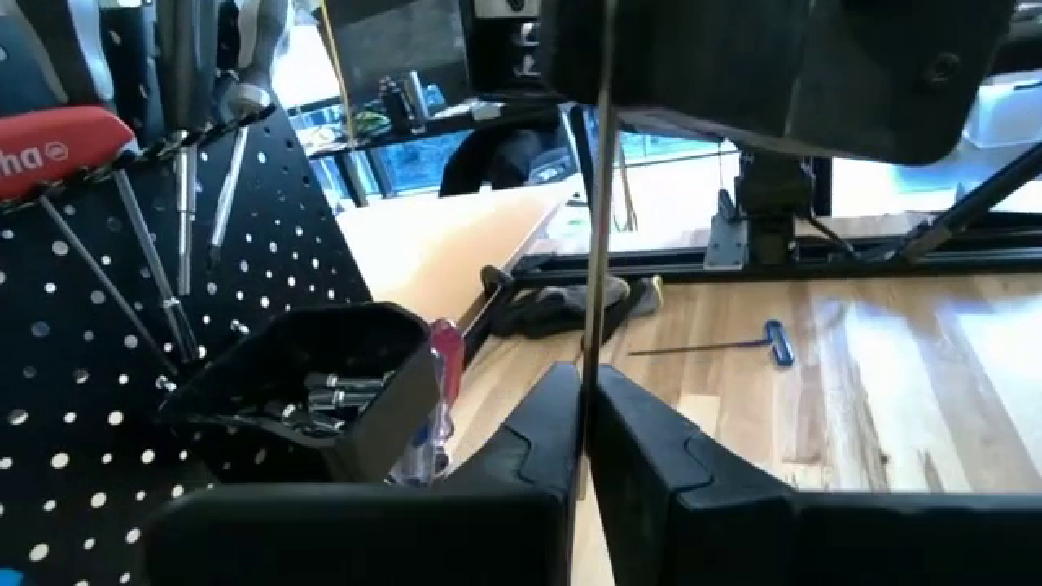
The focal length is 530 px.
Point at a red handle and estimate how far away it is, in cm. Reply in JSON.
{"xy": [59, 140], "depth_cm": 19.8}
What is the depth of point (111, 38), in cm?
25.5
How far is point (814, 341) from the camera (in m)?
0.57
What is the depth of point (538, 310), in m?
0.72
